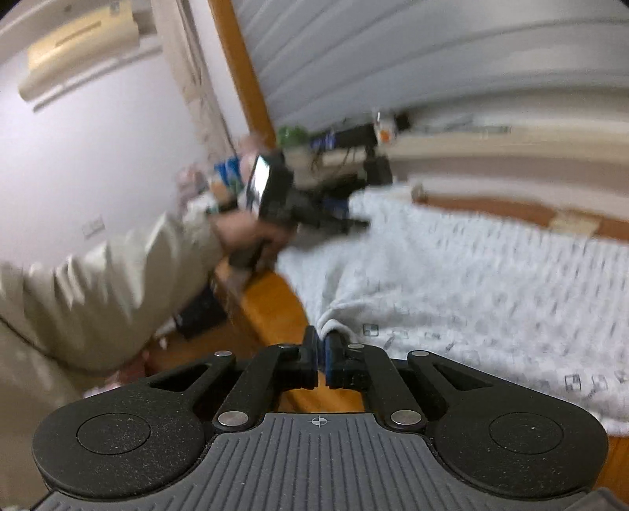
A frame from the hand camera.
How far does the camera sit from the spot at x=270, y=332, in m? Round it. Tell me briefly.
I'd estimate 0.31m.

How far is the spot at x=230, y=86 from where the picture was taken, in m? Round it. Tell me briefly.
Its depth is about 1.15m.

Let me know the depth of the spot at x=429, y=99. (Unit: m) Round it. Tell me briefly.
Roughly 0.51m from the viewpoint.

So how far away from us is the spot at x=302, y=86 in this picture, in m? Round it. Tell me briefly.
0.86m or so.

